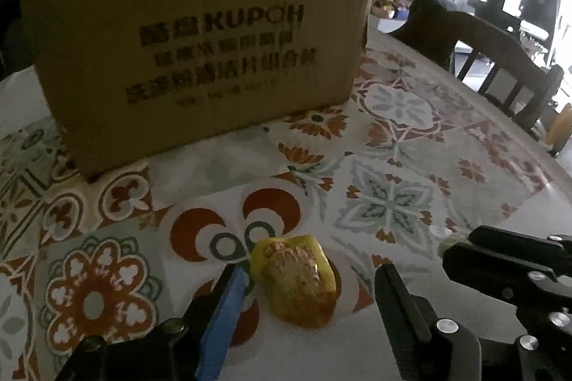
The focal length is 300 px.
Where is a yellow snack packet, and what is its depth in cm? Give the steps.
Pixel: (293, 270)
Edges: (267, 296), (328, 263)
Apparent span = √((328 − 267)² + (296 − 263)²) = 69 px
Physical span ≈ 3.1 cm
Distance = focal length × physical span ÷ apparent span = 300 × 3.1 ÷ 69 = 13.5 cm
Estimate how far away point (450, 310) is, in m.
0.13
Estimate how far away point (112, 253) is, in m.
0.13
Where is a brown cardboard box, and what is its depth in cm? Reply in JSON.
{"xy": [170, 37], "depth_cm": 13.2}
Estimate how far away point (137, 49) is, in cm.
12.6
